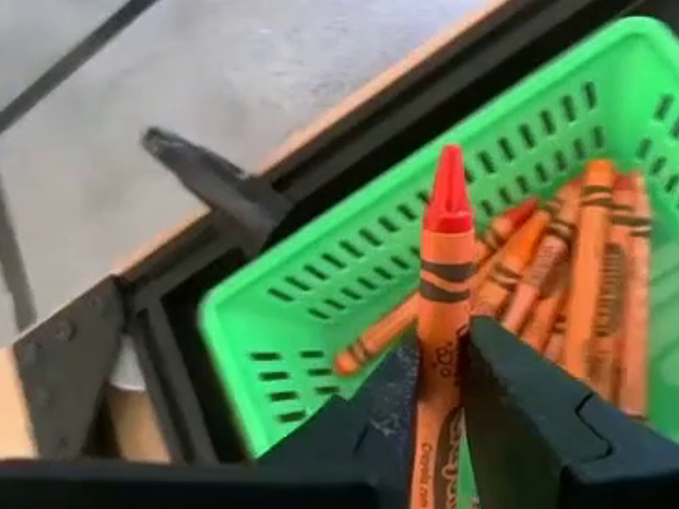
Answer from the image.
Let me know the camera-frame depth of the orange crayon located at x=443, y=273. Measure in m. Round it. around 0.10m
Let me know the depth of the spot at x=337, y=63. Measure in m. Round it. around 1.23m
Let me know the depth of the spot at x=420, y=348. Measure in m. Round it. around 0.10m
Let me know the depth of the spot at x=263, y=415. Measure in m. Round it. around 0.17m
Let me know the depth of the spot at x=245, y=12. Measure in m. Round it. around 1.37m
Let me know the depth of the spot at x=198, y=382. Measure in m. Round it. around 0.23m
